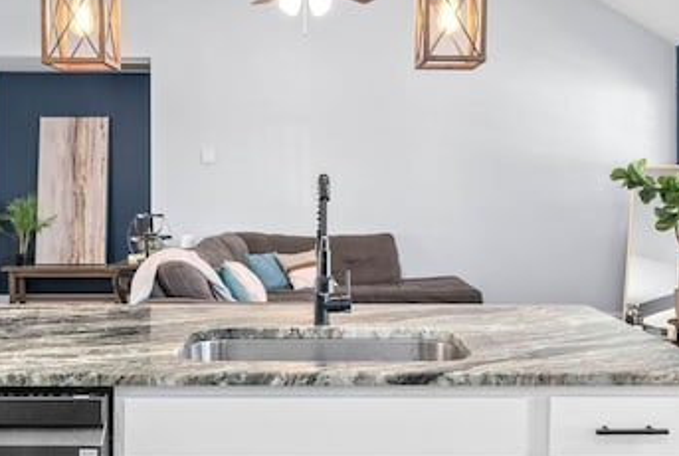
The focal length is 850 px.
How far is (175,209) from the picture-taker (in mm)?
6736

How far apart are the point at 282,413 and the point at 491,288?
5274mm

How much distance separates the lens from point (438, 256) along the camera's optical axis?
6864 mm

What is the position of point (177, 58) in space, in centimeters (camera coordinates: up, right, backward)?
(134, -129, -666)

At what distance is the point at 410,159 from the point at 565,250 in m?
1.45

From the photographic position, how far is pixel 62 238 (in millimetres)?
7335

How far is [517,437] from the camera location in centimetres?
181

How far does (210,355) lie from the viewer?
2295 mm

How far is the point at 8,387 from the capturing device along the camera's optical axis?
1.76 metres

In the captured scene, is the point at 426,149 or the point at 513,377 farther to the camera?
the point at 426,149

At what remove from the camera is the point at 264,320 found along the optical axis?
2481 millimetres

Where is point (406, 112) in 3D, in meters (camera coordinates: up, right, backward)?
(0.93, 0.54, -6.77)

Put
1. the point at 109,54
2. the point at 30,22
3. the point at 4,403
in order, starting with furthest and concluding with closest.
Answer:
the point at 30,22, the point at 109,54, the point at 4,403

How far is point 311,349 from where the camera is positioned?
2.35 meters

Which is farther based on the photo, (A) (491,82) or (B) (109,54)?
(A) (491,82)

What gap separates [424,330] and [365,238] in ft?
14.0

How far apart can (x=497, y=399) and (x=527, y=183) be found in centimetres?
524

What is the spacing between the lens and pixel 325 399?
1.80 metres

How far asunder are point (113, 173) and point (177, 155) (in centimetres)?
105

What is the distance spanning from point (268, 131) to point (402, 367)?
506 centimetres

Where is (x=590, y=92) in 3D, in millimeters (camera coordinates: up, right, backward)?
(1100, 2036, -6875)

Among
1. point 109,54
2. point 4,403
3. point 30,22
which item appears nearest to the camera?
point 4,403

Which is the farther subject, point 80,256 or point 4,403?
point 80,256
